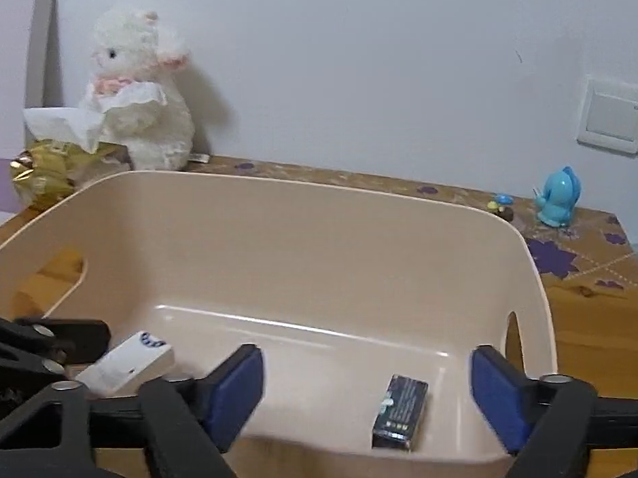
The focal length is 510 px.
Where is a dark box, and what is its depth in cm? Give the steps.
Pixel: (401, 411)
Edges: (380, 409), (421, 420)
Size in the image = √((421 − 380)² + (420 − 409)²) = 42 px
Real size ≈ 2.5 cm
Depth = focal length × real size ÷ size in the image = 510 × 2.5 ÷ 42 = 30.4 cm
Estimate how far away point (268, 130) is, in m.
0.673
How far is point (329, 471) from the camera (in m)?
0.158
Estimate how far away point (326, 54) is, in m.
0.611
